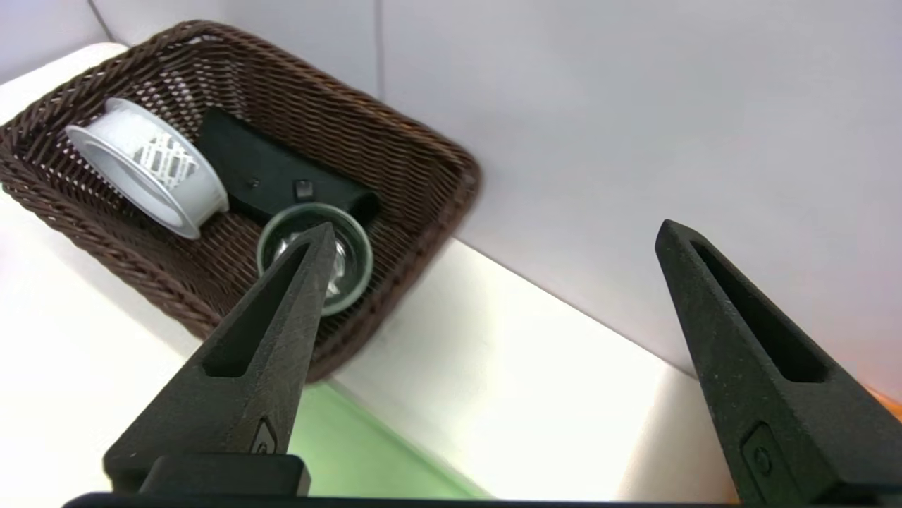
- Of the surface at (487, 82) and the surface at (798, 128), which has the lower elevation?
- the surface at (487, 82)
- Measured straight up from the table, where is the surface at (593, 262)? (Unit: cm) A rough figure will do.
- 6 centimetres
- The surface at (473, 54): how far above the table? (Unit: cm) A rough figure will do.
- 18 centimetres
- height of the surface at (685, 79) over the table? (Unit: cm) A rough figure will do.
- 21 centimetres
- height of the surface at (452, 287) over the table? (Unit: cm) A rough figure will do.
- 0 centimetres
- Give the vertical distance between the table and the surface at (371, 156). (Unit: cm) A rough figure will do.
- 7 centimetres
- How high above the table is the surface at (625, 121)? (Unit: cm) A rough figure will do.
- 18 centimetres
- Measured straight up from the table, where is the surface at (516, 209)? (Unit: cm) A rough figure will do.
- 7 centimetres
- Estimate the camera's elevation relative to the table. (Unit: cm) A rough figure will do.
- 33 centimetres
